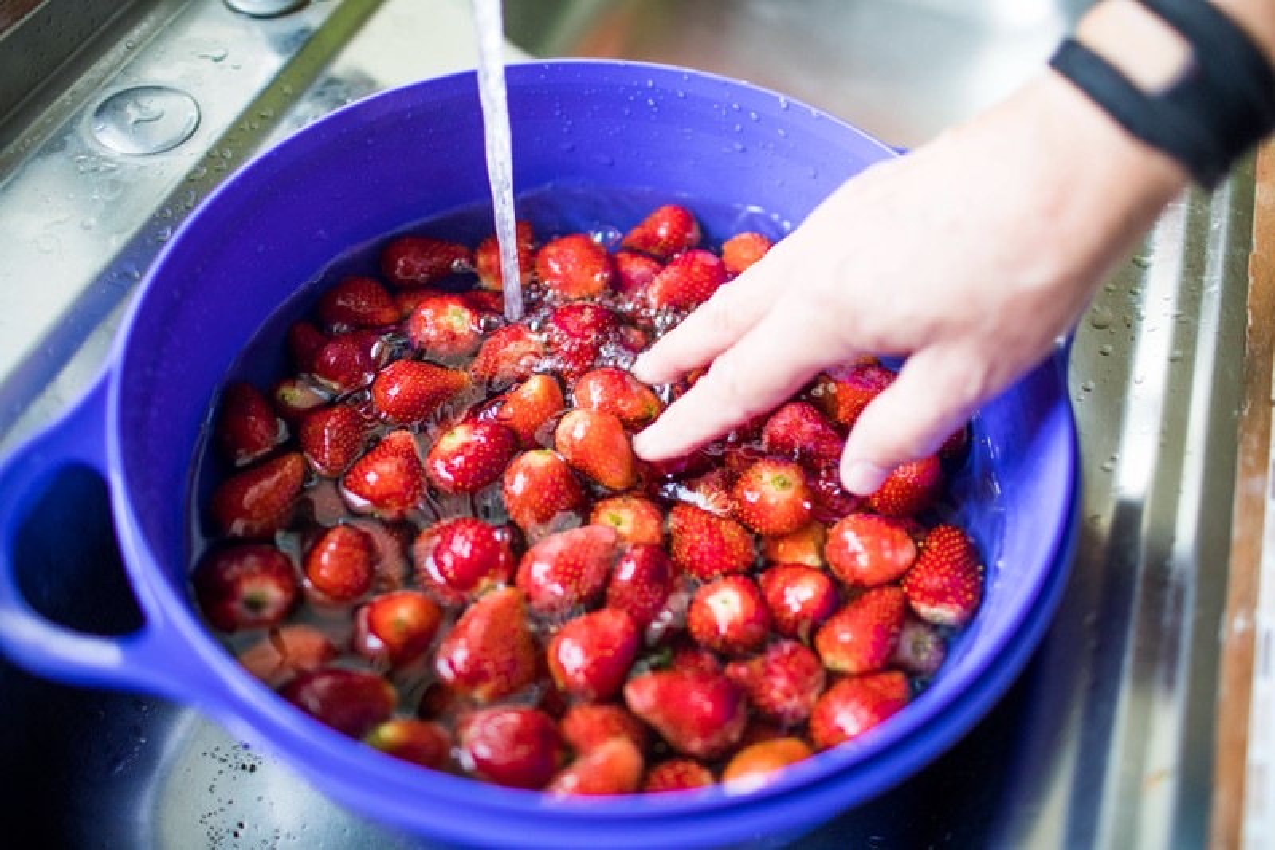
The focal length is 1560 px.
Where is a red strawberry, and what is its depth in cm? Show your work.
Pixel: (690, 710)
Edge pixels: (625, 686), (743, 729)
Span in the image = √((743 − 625)² + (729 − 686)²) = 126 px
True span ≈ 3.7 cm
Depth = focal length × true span / span in the image = 1560 × 3.7 / 126 = 45.8 cm
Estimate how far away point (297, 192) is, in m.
0.545
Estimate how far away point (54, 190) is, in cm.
57.4
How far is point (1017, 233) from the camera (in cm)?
40.6
